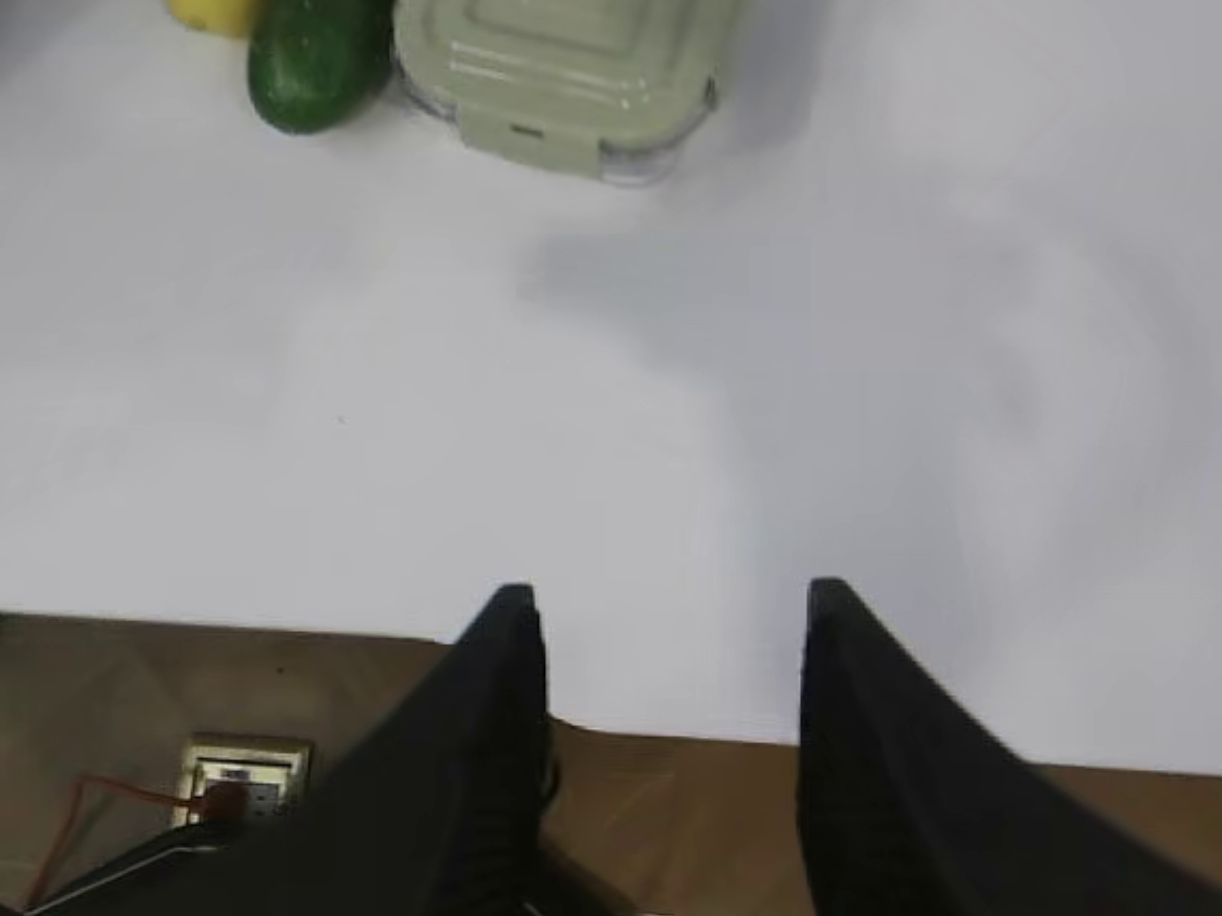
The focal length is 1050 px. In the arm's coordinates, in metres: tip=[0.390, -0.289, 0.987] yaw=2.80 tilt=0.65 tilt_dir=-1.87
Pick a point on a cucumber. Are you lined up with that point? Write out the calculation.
Cucumber: at (319, 60)
Spot straight below the gripper: (679, 662)
Error right in the picture ≈ -0.118 m
Error up in the picture ≈ 0.197 m
Picture right, in the arm's axes = (cos(yaw), sin(yaw)) = (cos(2.80), sin(2.80)) = (-0.942, 0.335)
Picture up, in the arm's axes = (-sin(yaw), cos(yaw)) = (-0.335, -0.942)
Move = error right × picture right + error up × picture up = -0.118 × (-0.942, 0.335) + 0.197 × (-0.335, -0.942) = (0.045, -0.225) m
Goal = tip + move = (0.390, -0.289) + (0.045, -0.225) = (0.435, -0.514) m
Length of the move = √(0.045² + (-0.225)²) = 0.229 m
Lined up (within 0.02 m)? 0.229 ≥ 0.02, so no
